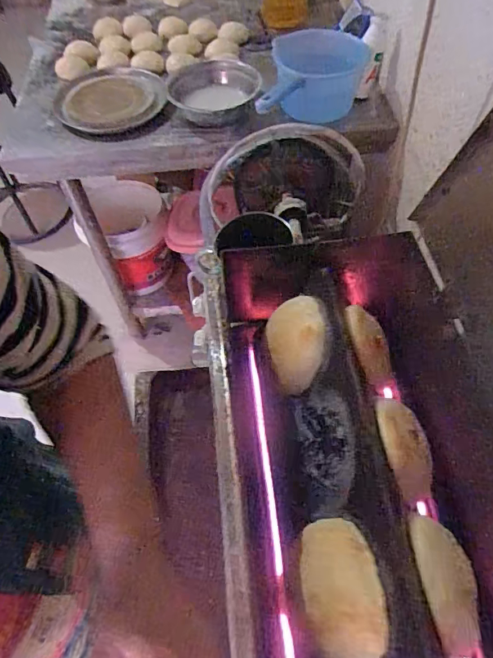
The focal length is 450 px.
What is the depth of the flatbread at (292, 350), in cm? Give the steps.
Edge pixels: (290, 299), (302, 392)
True span ≈ 12.9 cm
Span in the image = √((302 - 290)² + (392 - 299)²) = 94 px
Depth = focal length · true span / span in the image = 450 · 12.9 / 94 = 61.8 cm
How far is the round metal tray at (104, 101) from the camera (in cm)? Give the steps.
Edge pixels: (54, 109), (167, 94)
True span ≈ 24.1 cm
Span in the image = √((167 - 54)² + (109 - 94)²) = 114 px
Depth = focal length · true span / span in the image = 450 · 24.1 / 114 = 95.1 cm
